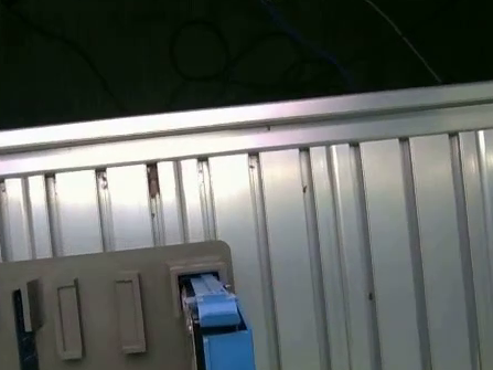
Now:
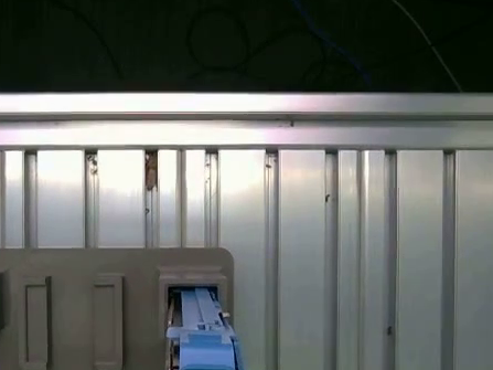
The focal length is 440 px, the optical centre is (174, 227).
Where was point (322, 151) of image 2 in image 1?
[296, 150]
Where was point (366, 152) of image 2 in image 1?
[333, 147]
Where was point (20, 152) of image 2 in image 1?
[40, 177]
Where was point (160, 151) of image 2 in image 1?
[159, 164]
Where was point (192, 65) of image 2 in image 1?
[177, 77]
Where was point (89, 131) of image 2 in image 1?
[97, 153]
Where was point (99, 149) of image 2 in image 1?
[107, 167]
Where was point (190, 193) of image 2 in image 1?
[188, 197]
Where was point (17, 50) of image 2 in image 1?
[10, 79]
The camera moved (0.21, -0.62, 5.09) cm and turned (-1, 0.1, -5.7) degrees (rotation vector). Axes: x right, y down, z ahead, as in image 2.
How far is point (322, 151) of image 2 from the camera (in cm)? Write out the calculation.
In image 1: (296, 150)
Lens distortion: small
Corrected for the turn = (296, 150) rotated by (1, -0.1, 5.7) degrees = (303, 155)
Parallax in x = 303 − 322 = -19 px
Pixels from centre = 303 − 174 = 129 px
Depth = (focal length × move right − pixels from centre × move ahead) ÷ parallax = (440 × 0.21 − 129 × 5.09) ÷ (-19) = (92.4 − 656.61) ÷ (-19) = -564.21 ÷ (-19) = 29.7 cm
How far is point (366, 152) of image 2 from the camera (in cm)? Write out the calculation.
In image 1: (333, 147)
Lens distortion: small
Corrected for the turn = (333, 147) rotated by (1, -0.1, 5.7) degrees = (340, 155)
Parallax in x = 340 − 366 = -26 px
Pixels from centre = 340 − 174 = 166 px
Depth = (focal length × move right − pixels from centre × move ahead) ÷ parallax = (440 × 0.21 − 166 × 5.09) ÷ (-26) = (92.4 − 844.94) ÷ (-26) = -752.54 ÷ (-26) = 28.9 cm
